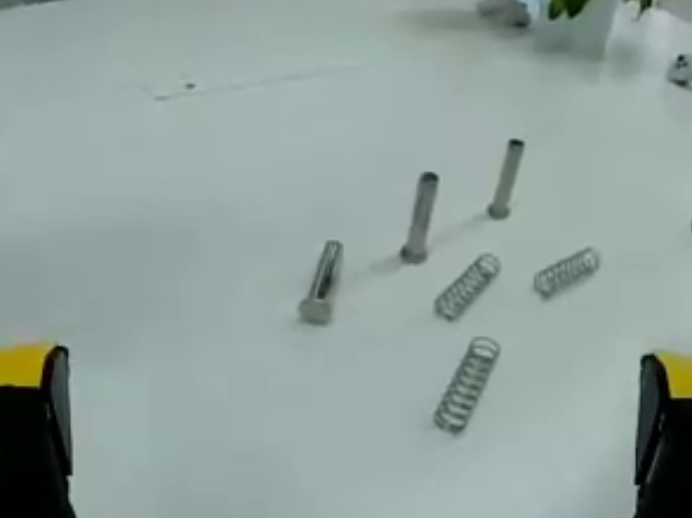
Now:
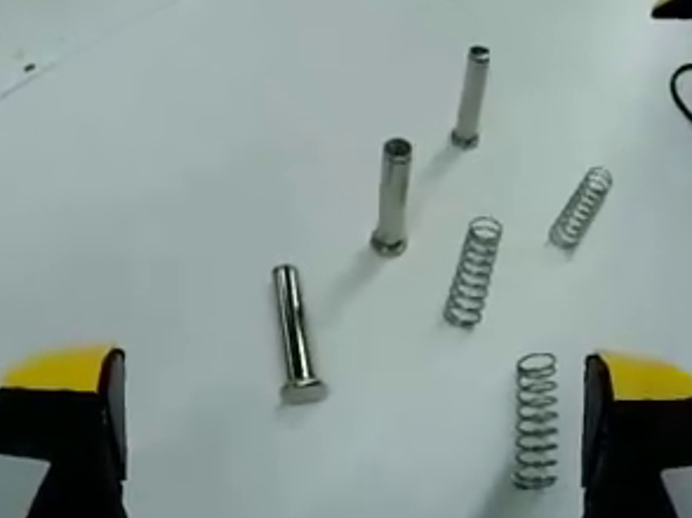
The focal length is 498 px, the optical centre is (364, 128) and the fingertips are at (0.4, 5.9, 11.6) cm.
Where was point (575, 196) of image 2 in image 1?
[564, 261]
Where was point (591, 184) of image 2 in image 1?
[582, 259]
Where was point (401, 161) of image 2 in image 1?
[429, 185]
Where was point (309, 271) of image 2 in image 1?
[349, 255]
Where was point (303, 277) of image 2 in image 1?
[345, 254]
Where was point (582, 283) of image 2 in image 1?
[546, 319]
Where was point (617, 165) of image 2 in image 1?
[614, 257]
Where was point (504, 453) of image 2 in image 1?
[437, 404]
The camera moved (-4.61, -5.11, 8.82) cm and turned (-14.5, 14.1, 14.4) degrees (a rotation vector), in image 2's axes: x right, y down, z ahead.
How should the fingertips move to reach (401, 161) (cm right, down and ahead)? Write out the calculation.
Same point in image 1: (429, 185)
Lens distortion: small
Without the rotation = (429, 185) rotated by (14.5, -14.1, -14.4) degrees = (303, 56)
Shift in y = 56 - 161 = -105 px
Pixels from centre = 56 - 128 = -72 px
Depth = (focal length · move down - pixels from centre · move ahead) / shift = (498 · (-5.11) - (-72) · 8.82) / (-105) = (-2544.78 - (-635.04)) / (-105) = -1909.74 / (-105) = 18.2 cm
Right of the camera = (x - centre x) · depth / focal length = (401 - 364) · 18.2 / 498 = 1.4 cm
Down from the camera = (y - centre y) · depth / focal length = (161 - 128) · 18.2 / 498 = 1.2 cm
Offset = (right, down, depth) - fingertips = (1.4, 1.2, 18.2) - (0.4, 5.9, 11.6) = (1.0, -4.7, 6.6) cm
Between the fingers? no
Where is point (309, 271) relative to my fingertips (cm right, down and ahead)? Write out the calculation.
Same point in image 1: (349, 255)
Lens distortion: small
Without the rotation = (349, 255) rotated by (14.5, -14.1, -14.4) degrees = (243, 144)
Shift in y = 144 - 271 = -127 px
Pixels from centre = 144 - 128 = 16 px
Depth = (focal length · move down - pixels from centre · move ahead) / shift = (498 · (-5.11) - 16 · 8.82) / (-127) = (-2544.78 - 141.12) / (-127) = -2685.9 / (-127) = 21.1 cm
Right of the camera ≈ -2.4 cm
Down from the camera ≈ 6.3 cm
Offset = (right, down, depth) - fingertips = (-2.4, 6.3, 21.1) - (0.4, 5.9, 11.6) = (-2.8, 0.4, 9.5) cm
Between the fingers? no
